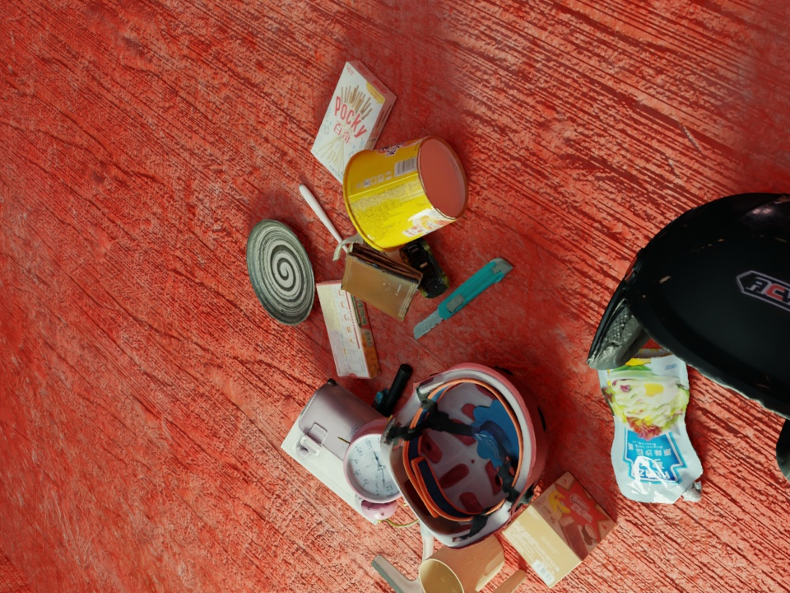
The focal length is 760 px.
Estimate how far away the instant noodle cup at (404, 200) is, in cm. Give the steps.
Edge pixels: (346, 208), (466, 178)
Real size ≈ 15.7 cm
Size in pixels = √((466 - 346)² + (208 - 178)²) = 124 px
Distance from the camera = focal length × real size / size in pixels = 760 × 15.7 / 124 = 96.2 cm
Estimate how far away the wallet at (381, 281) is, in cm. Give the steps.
Edge pixels: (345, 253), (417, 290)
Real size ≈ 10.8 cm
Size in pixels = √((417 - 345)² + (290 - 253)²) = 81 px
Distance from the camera = focal length × real size / size in pixels = 760 × 10.8 / 81 = 101.3 cm
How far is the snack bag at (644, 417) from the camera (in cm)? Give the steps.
Edge pixels: (642, 350), (665, 503)
Real size ≈ 18.2 cm
Size in pixels = √((665 - 642)² + (503 - 350)²) = 155 px
Distance from the camera = focal length × real size / size in pixels = 760 × 18.2 / 155 = 89.2 cm
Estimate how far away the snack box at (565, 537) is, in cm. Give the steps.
Edge pixels: (525, 560), (592, 498)
Real size ≈ 11.9 cm
Size in pixels = √((592 - 525)² + (560 - 498)²) = 91 px
Distance from the camera = focal length × real size / size in pixels = 760 × 11.9 / 91 = 99.4 cm
